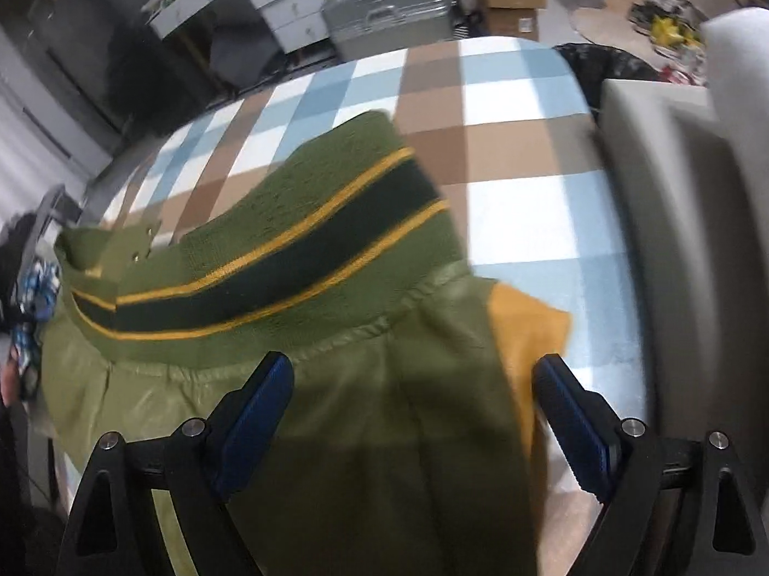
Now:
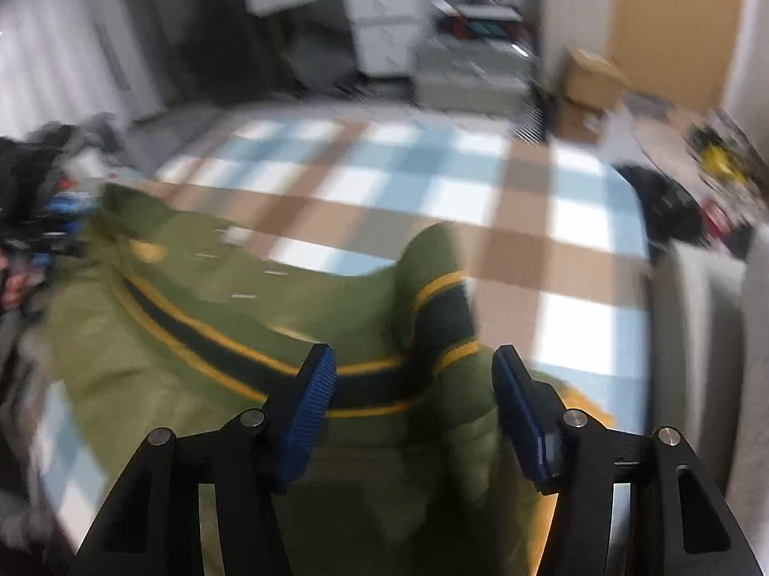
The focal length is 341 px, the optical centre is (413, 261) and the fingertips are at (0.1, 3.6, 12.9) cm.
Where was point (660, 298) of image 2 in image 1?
[615, 149]
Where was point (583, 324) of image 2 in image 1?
[527, 204]
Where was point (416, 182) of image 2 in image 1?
[322, 122]
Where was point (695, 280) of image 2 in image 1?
[649, 111]
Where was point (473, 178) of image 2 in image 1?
[379, 97]
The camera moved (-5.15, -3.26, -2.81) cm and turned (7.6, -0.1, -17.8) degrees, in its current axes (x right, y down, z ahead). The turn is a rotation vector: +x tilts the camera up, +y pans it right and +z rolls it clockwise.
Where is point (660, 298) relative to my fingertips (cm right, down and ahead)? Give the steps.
Match in image 1: (615, 149)
Lens distortion: too large to triangulate
Estimated depth ≈ 20.6 cm
Right of the camera ≈ 18.6 cm
Down from the camera ≈ 2.8 cm
From the fingertips = (right, down, depth) - fingertips = (18.6, 2.8, 20.6) - (0.1, 3.6, 12.9) = (18.5, -0.8, 7.7) cm
Between the fingers? no
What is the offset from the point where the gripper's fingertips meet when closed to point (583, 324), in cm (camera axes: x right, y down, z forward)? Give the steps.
Match in image 1: (527, 204)
Lens distortion: too large to triangulate
Estimated depth ≈ 22.4 cm
Right of the camera ≈ 12.4 cm
Down from the camera ≈ 4.6 cm
From the fingertips = (right, down, depth) - fingertips = (12.4, 4.6, 22.4) - (0.1, 3.6, 12.9) = (12.3, 1.0, 9.5) cm
Between the fingers? no
